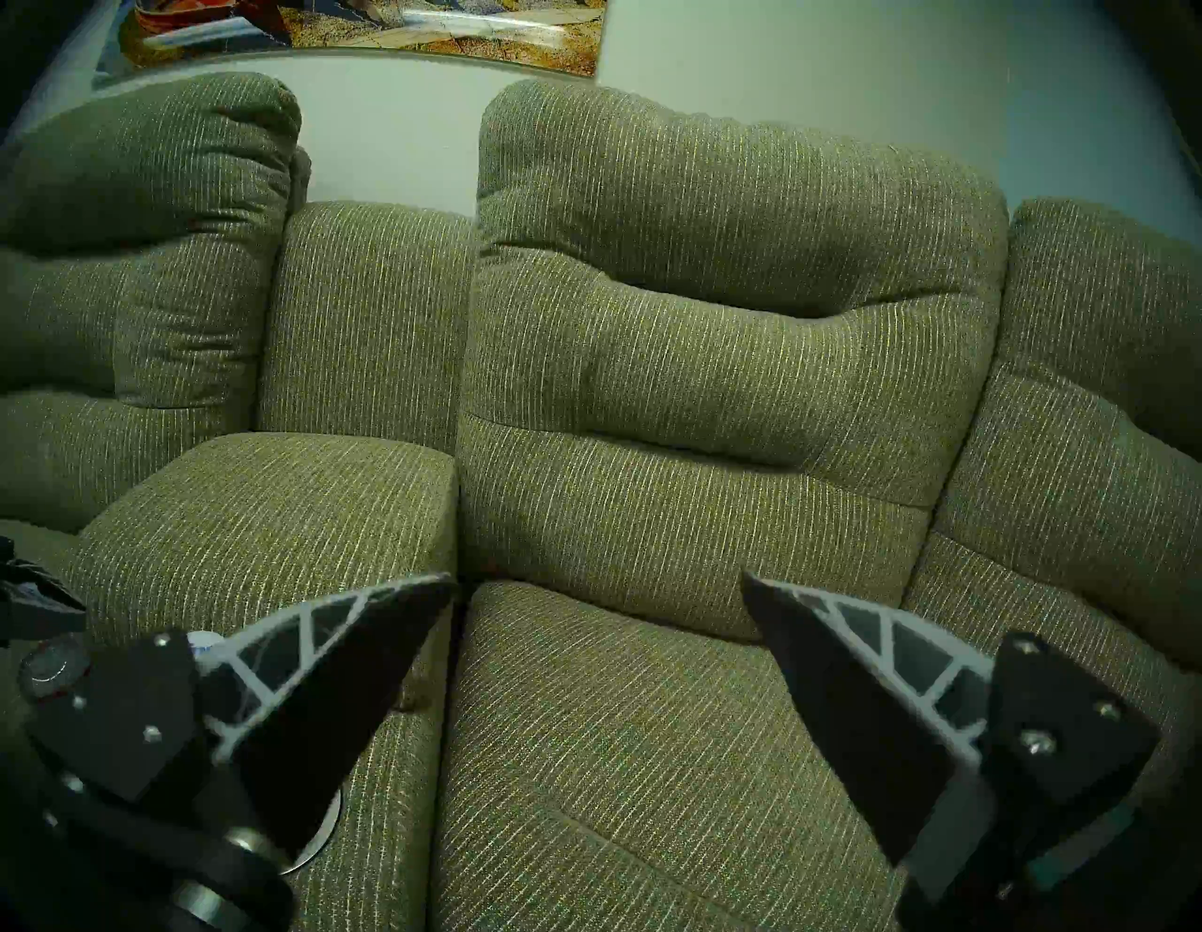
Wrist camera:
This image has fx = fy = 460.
Any idea how far the backrest at 732,328 is from the seat cushion at 636,778? Report lengths in centimeters. Format: JSON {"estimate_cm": 47.3}
The backrest at 732,328 — how wide is it in reality? Report lengths in centimeters. Format: JSON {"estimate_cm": 62.4}
which one closer to camera, the backrest at 732,328 or the seat cushion at 636,778? Format: JSON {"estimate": "seat cushion"}
